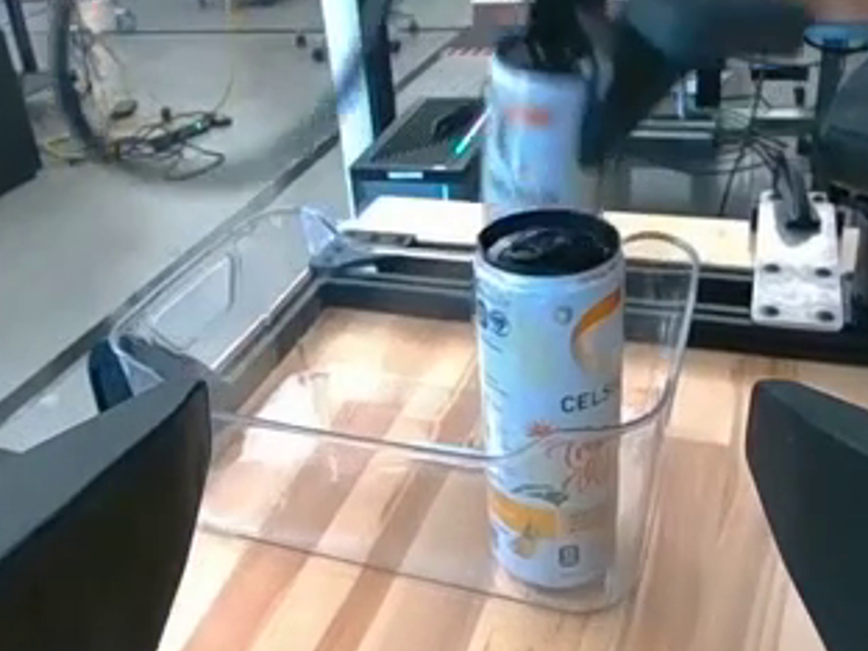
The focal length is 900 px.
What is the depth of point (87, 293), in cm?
266.4
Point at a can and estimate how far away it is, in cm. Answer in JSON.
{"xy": [549, 260], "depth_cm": 33.2}
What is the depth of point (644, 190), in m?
2.39
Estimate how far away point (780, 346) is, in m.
0.52
